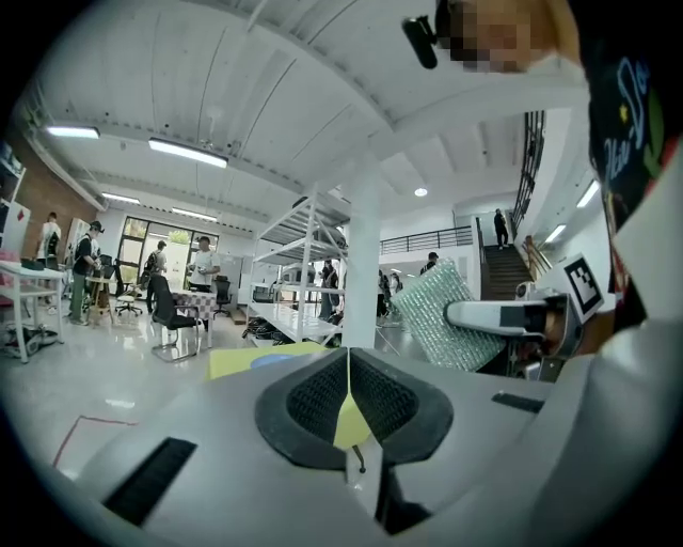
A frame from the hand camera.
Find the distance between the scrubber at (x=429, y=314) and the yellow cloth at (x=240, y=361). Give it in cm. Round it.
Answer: 81 cm.
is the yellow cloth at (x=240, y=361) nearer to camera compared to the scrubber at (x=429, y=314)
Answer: No.
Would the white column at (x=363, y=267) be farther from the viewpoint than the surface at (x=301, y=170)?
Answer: No.
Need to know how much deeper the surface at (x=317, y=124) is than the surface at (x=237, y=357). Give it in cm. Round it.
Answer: 94 cm.
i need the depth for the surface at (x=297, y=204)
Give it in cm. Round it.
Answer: 193 cm.
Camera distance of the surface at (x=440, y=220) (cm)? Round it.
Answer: 682 cm.
